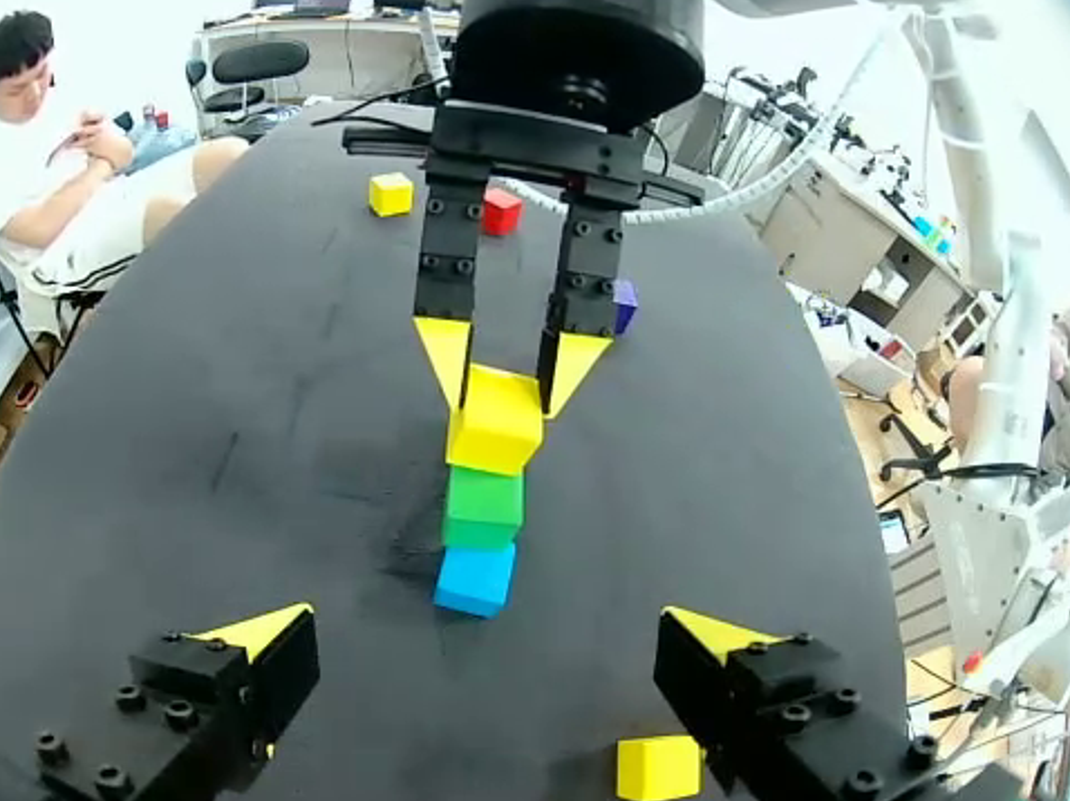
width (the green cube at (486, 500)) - 3.1 cm
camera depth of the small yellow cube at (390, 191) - 37.0 cm
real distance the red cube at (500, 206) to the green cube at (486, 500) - 29.4 cm
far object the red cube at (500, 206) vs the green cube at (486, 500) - The red cube
